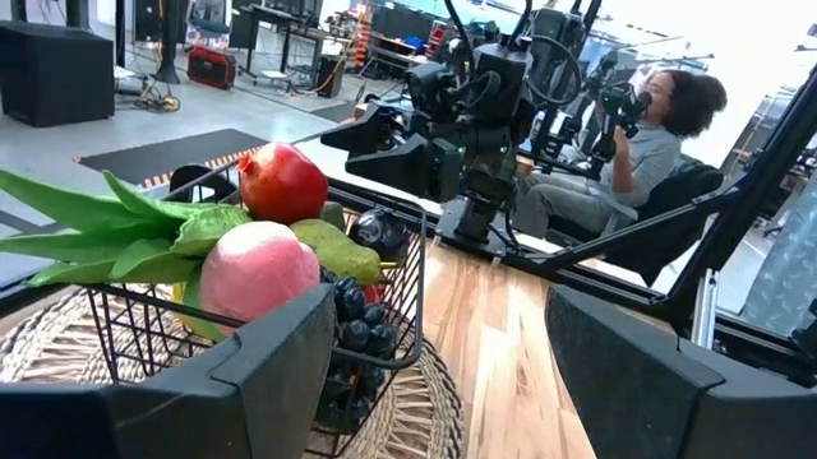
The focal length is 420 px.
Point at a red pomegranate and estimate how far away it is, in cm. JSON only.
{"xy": [285, 186], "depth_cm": 37.8}
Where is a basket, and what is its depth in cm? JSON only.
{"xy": [341, 413], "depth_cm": 28.2}
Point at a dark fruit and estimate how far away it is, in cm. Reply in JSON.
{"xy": [355, 330], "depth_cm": 26.9}
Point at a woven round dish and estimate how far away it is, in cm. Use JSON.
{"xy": [49, 348], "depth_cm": 33.1}
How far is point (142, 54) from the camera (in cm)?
398.4
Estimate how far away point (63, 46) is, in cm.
252.3
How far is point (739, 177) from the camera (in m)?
0.590
